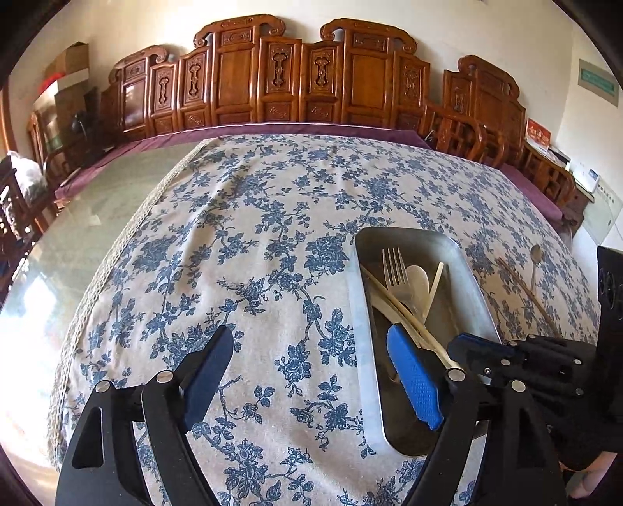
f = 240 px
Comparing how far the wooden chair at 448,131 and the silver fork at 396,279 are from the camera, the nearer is the silver fork.
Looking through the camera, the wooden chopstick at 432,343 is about 0.18 m away.
